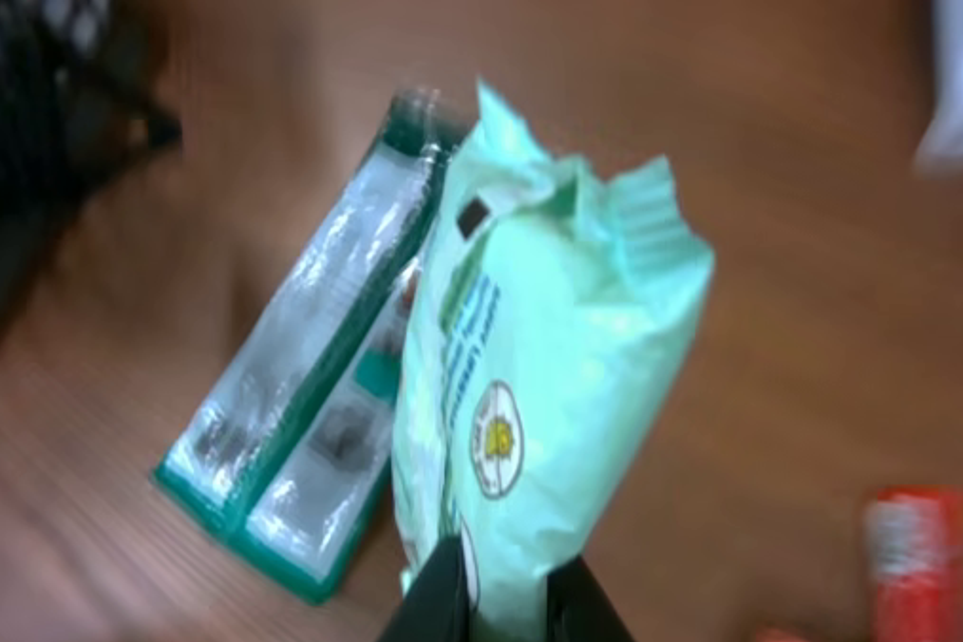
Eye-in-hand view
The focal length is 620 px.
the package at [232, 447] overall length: 29.6 cm
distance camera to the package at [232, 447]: 37.8 cm
